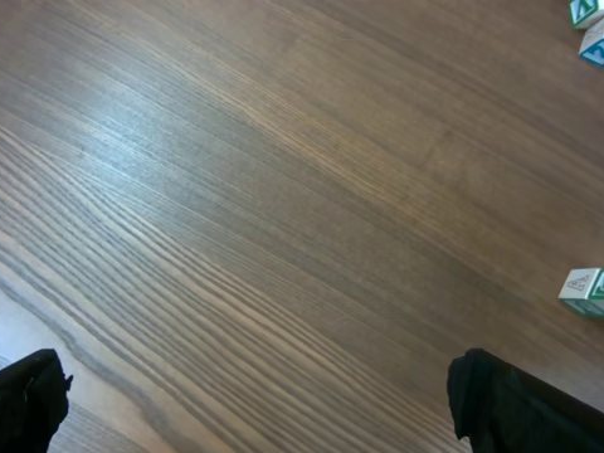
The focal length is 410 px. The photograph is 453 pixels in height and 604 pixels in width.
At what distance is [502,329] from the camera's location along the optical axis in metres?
0.37

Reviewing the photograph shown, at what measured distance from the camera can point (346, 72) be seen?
0.39 metres

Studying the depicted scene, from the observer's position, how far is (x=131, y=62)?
0.35 m

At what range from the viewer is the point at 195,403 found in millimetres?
313

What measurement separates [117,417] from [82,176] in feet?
0.64

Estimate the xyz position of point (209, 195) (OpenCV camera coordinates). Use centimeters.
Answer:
(-7.9, -2.6, 34.4)

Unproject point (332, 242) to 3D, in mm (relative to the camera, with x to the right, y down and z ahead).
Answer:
(25, 13, 355)

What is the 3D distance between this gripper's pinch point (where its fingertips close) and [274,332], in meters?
0.24

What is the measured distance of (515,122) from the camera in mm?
406

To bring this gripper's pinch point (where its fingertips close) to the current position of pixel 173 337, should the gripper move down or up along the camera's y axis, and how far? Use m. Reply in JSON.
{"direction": "down", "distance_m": 0.055}

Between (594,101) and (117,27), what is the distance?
1.516 feet

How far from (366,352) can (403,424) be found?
63 millimetres

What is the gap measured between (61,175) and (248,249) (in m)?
0.17

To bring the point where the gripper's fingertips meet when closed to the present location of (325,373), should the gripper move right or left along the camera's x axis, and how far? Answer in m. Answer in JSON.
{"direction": "right", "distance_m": 0.028}

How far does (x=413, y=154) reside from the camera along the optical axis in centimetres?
38.2

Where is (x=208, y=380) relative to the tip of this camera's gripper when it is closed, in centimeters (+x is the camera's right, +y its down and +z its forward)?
(-6.5, 8.8, 22.3)

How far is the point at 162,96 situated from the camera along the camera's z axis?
0.35 metres

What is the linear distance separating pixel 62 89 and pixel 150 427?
11.52 inches

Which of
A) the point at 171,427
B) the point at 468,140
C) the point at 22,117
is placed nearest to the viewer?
the point at 171,427

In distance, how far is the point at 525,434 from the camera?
0.258 ft

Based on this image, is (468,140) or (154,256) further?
(468,140)

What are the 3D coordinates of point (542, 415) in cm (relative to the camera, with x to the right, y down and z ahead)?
(4.1, 3.3, 7.3)

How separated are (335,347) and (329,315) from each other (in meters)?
0.03

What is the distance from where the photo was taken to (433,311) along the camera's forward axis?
35.9 cm

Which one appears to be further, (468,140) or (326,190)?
(468,140)

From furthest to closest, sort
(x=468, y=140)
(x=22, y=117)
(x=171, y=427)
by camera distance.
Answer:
(x=468, y=140) → (x=22, y=117) → (x=171, y=427)

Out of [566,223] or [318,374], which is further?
[566,223]
